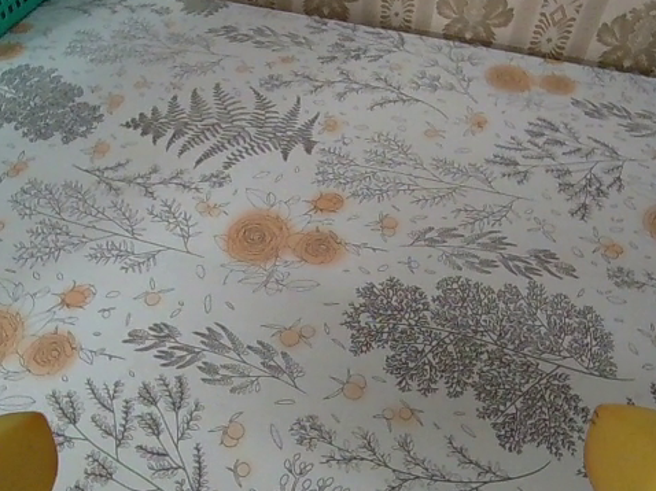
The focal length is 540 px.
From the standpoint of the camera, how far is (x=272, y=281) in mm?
337

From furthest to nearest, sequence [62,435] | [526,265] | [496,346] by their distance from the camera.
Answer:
[526,265] → [496,346] → [62,435]

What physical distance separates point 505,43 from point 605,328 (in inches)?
11.62

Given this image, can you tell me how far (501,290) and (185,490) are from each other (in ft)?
0.70

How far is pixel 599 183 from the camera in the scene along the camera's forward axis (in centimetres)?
38.9

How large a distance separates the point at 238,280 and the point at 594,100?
1.082ft

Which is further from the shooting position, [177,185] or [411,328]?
[177,185]

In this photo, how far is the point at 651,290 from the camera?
33.5 centimetres

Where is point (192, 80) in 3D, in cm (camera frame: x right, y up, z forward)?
(-11.8, 14.4, 45.8)

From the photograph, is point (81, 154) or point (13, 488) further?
point (81, 154)

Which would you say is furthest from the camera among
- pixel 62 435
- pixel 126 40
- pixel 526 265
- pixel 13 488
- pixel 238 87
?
pixel 126 40

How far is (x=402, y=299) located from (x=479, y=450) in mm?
95

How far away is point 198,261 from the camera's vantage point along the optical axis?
34.6cm

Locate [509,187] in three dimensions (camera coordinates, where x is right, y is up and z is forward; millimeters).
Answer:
(130, 42, 386)

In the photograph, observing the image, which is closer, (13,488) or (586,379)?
(13,488)

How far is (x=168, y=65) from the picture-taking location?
18.58 inches

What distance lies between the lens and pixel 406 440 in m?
0.28

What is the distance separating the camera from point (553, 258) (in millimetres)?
349

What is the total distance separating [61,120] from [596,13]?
457mm

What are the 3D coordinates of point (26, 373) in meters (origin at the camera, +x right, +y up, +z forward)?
(-0.171, -0.073, 0.299)

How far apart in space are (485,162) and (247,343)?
221 millimetres

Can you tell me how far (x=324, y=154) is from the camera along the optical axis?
0.41m

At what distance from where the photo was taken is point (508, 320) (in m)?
0.32
